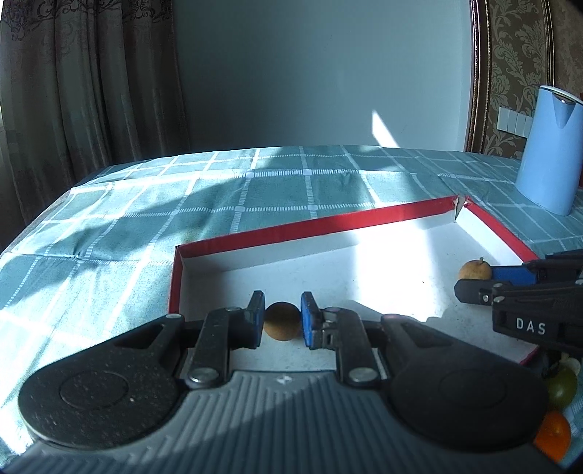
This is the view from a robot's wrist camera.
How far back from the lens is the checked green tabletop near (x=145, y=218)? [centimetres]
The checked green tabletop near (x=145, y=218) sits about 33.2 centimetres away.
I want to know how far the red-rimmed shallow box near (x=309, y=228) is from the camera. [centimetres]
About 24.7 centimetres from the camera.
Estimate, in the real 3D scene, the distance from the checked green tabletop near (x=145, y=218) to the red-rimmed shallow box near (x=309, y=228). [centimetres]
Just about 22.5 centimetres.
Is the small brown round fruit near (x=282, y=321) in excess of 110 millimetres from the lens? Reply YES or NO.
YES.
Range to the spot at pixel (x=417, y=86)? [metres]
Approximately 0.839 metres.
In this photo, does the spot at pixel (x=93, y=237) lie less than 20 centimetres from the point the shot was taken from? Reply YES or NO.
NO.
